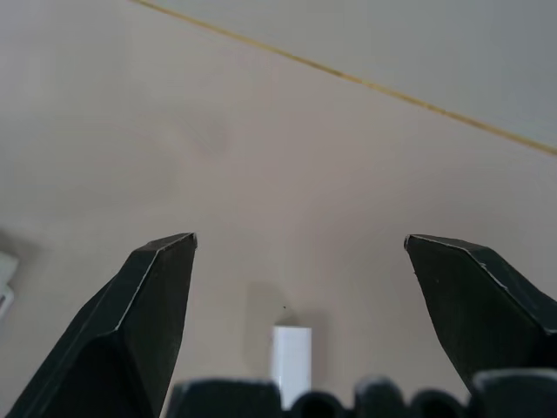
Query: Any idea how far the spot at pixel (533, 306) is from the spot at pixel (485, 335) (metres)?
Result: 0.012 metres.
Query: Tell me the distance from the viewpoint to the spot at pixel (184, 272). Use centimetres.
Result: 9.6 centimetres.
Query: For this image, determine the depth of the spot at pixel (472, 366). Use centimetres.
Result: 7.4 centimetres.
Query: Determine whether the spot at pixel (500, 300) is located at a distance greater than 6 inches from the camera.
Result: No.
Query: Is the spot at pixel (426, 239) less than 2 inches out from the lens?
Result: No.
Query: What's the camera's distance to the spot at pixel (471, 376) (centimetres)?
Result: 7.4 centimetres.
